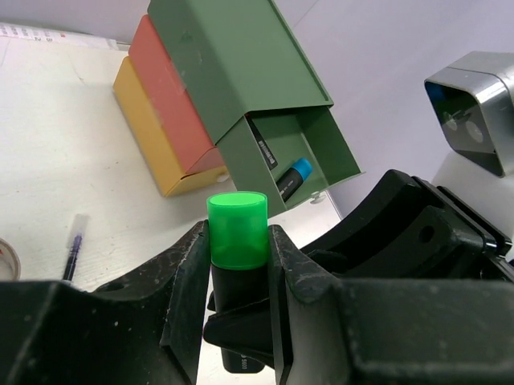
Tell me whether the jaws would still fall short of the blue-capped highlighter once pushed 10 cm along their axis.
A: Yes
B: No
A
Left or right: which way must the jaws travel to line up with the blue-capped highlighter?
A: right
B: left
A
